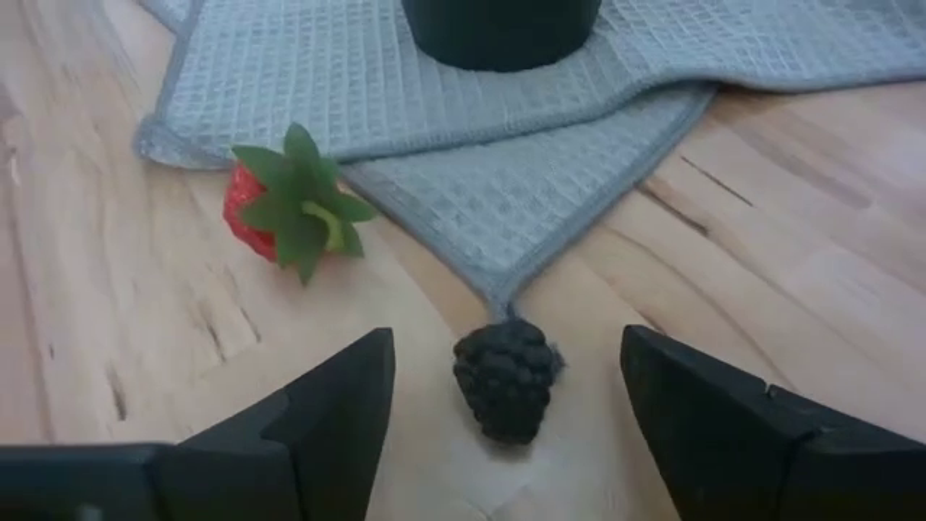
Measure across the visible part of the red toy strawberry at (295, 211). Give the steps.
Physical size ≈ 3.5 cm
Edges: (242, 146), (327, 251)
Size in the image = sqrt((327 - 242)^2 + (251 - 146)^2) = 135 px
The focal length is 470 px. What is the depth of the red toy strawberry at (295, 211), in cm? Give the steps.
Distance = focal length * physical size / size in the image = 470 * 3.5 / 135 = 12.2 cm
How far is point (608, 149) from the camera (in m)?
0.158
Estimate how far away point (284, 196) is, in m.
0.122
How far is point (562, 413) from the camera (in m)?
0.112
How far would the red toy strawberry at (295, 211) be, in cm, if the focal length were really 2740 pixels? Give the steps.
Distance = focal length * physical size / size in the image = 2740 * 3.5 / 135 = 71.0 cm
